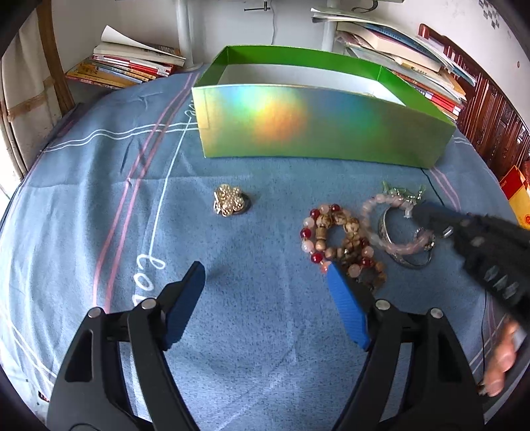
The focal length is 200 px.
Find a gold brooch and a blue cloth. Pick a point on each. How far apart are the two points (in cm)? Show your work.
Gold brooch: pixel (230, 200), depth ≈ 14.2 cm
Blue cloth: pixel (99, 198), depth ≈ 15.3 cm
Gap across the image ≈ 14.0 cm
Depth gap = 15.3 − 14.2 = 1.1 cm
Straight-line distance = √(gap across the image² + depth gap²) = √(14.0² + 1.1²) = 14.0 cm
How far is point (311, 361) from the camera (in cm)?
9.3
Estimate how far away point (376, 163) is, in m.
0.19
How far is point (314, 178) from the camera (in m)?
0.17
